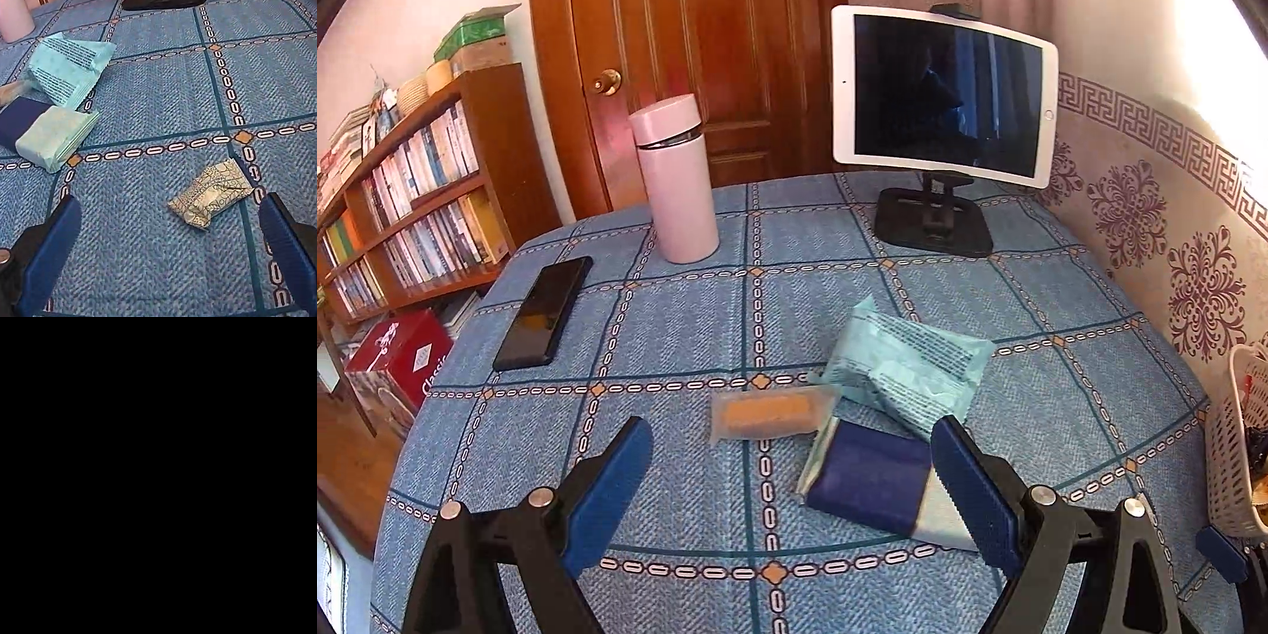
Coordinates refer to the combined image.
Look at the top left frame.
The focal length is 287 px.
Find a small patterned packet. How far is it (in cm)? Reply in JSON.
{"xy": [210, 194], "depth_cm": 15.0}
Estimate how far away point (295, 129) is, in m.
0.190
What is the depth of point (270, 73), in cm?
24.0
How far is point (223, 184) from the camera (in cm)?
15.5
